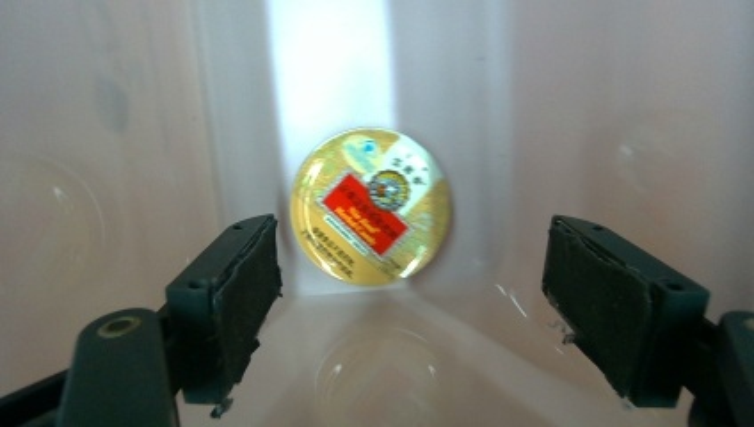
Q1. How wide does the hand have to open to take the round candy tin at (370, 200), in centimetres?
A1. Side to side, the width of the round candy tin at (370, 200) is about 6.8cm.

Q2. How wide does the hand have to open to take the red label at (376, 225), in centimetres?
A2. Side to side, the width of the red label at (376, 225) is about 1.4cm.

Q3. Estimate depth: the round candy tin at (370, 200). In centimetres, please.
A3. The round candy tin at (370, 200) appears at a camera distance of 16.6cm.

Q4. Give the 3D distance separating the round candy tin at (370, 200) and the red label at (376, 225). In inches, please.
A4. The vector from the round candy tin at (370, 200) to the red label at (376, 225) has a length of 0.4in.

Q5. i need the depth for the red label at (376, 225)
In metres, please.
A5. The camera is separated from the red label at (376, 225) by 0.168m.

